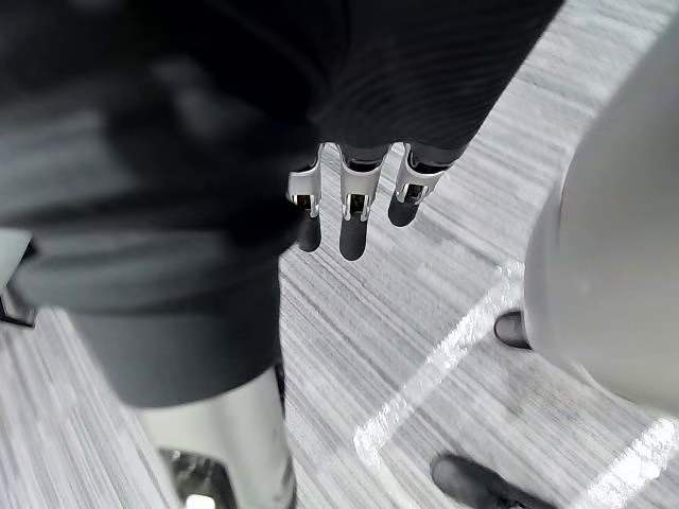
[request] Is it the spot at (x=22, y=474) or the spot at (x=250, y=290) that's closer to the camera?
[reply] spot at (x=250, y=290)
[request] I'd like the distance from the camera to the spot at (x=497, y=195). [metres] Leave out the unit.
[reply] 0.568
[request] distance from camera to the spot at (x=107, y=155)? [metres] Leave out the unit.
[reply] 0.047
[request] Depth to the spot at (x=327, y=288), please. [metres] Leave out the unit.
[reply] 0.663
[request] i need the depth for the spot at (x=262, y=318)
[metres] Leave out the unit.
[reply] 0.070
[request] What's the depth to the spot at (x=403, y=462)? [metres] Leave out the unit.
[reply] 0.533
